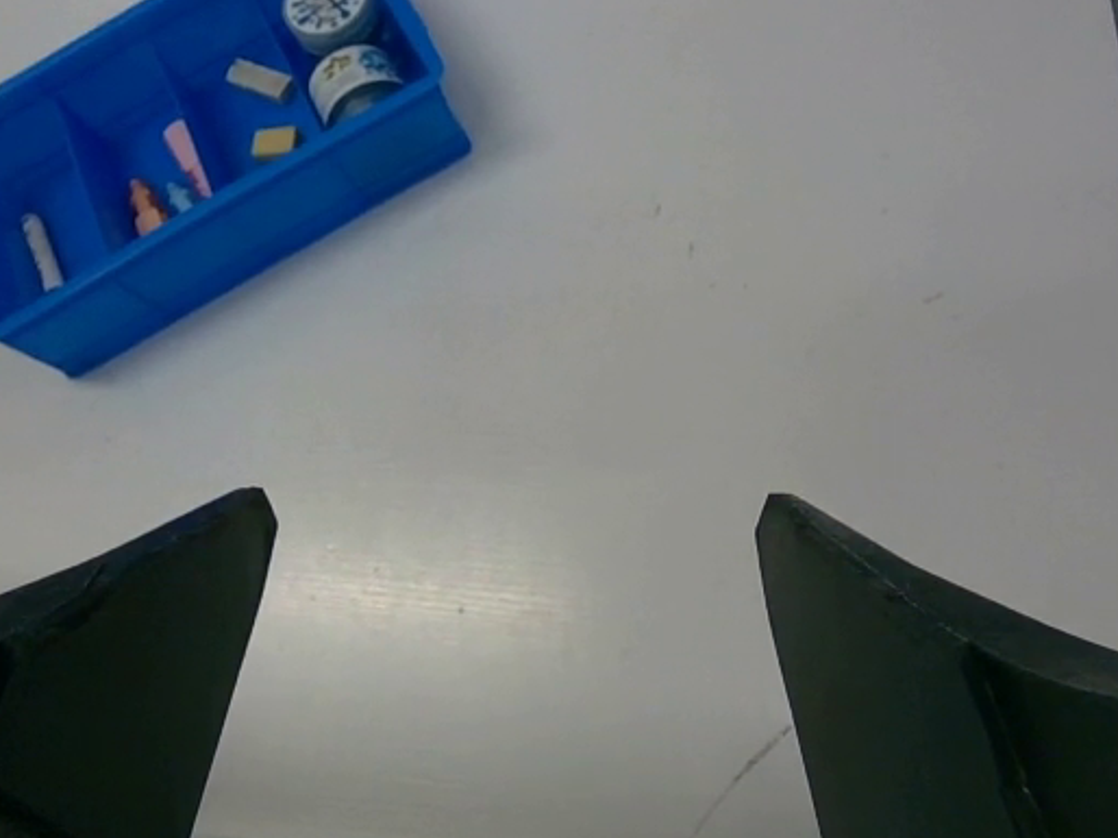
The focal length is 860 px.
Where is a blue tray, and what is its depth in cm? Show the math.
Position in the image: (53, 142)
Edges: (108, 23), (251, 272)
Apparent span = sqrt((251 - 108)^2 + (272 - 23)^2) = 287 px
Actual span ≈ 20.8 cm
Depth = focal length * actual span / apparent span = 860 * 20.8 / 287 = 62.3 cm
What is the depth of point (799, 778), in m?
0.442
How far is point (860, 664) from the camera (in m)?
0.102
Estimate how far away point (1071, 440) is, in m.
0.467
